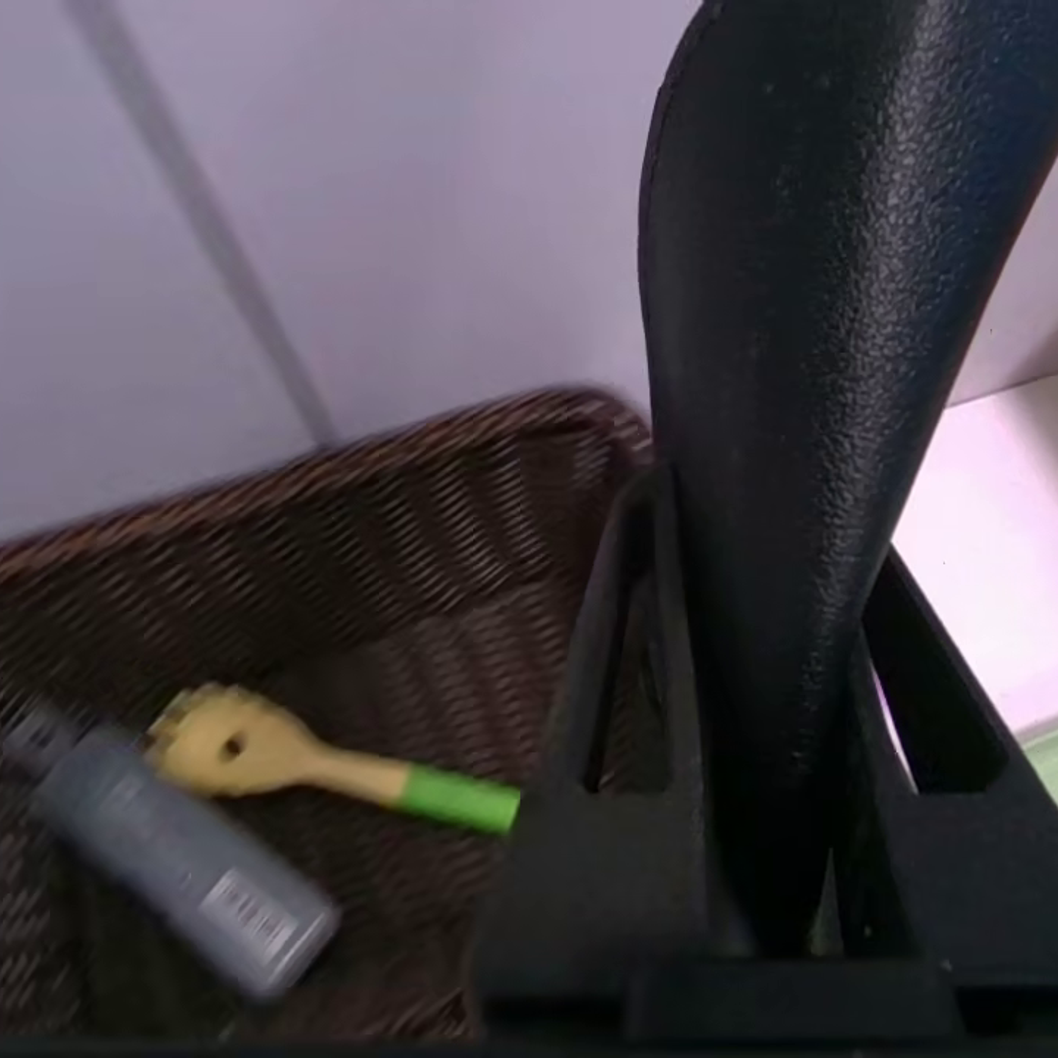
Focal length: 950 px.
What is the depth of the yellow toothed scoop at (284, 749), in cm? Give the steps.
Actual size ≈ 12.7 cm
Endpoints: (149, 730), (466, 776)
Size in pixels = √((466 − 149)² + (776 − 730)²) = 320 px
Depth = focal length × actual size ÷ size in pixels = 950 × 12.7 ÷ 320 = 37.7 cm
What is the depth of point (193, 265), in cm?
26.3
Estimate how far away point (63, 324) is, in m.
0.26
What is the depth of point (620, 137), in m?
0.28
